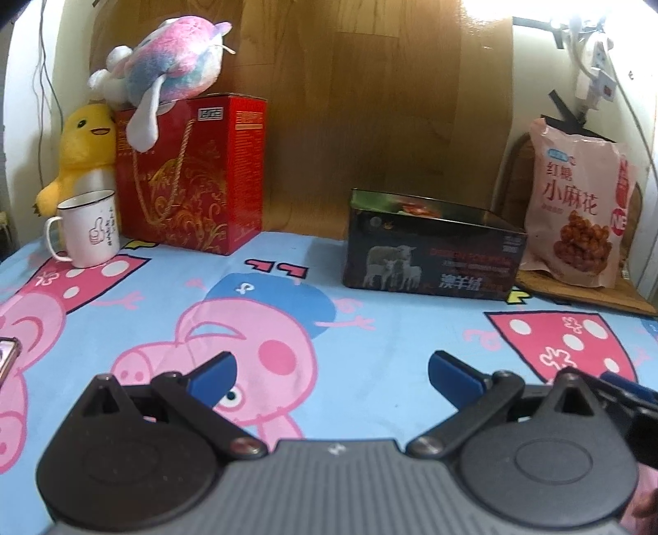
Operator: I'm checking: the surface at x=137, y=201 further than 18 cm from the camera?
Robot: Yep.
Operator: Give me the direct distance from the surface at x=310, y=39 to the surface at x=446, y=204. (in centimetres)
Robot: Approx. 30.3 cm.
Operator: In this picture, how far from the camera is the surface at x=159, y=482 in centimetres?
Robot: Approx. 4.2 cm.
Operator: What distance is the surface at x=310, y=39 from the camera at in centimetres?
Robot: Approx. 32.6 cm.
